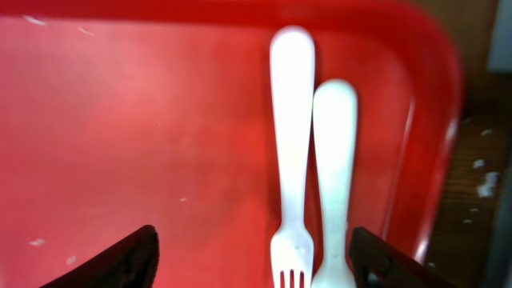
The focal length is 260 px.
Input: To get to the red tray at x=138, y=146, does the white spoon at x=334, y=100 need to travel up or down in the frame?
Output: down
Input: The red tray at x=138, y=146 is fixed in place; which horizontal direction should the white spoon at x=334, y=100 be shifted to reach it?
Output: left
